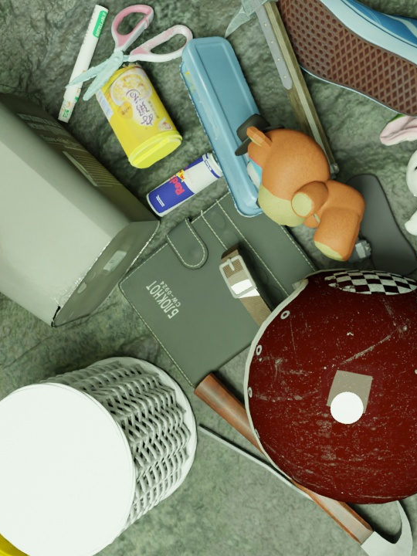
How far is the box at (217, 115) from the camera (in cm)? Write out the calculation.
Edge pixels: (190, 40), (262, 212)
Physical span ≈ 21.2 cm
Span in the image = sqrt((262 - 190)^2 + (212 - 40)^2) = 186 px
Focal length ≈ 710 px
Distance = focal length * physical span / span in the image = 710 * 21.2 / 186 = 80.9 cm
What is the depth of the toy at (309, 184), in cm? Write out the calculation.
Edge pixels: (243, 124), (353, 252)
Physical span ≈ 17.1 cm
Span in the image = sqrt((353 - 243)^2 + (252 - 124)^2) = 169 px
Distance = focal length * physical span / span in the image = 710 * 17.1 / 169 = 71.8 cm
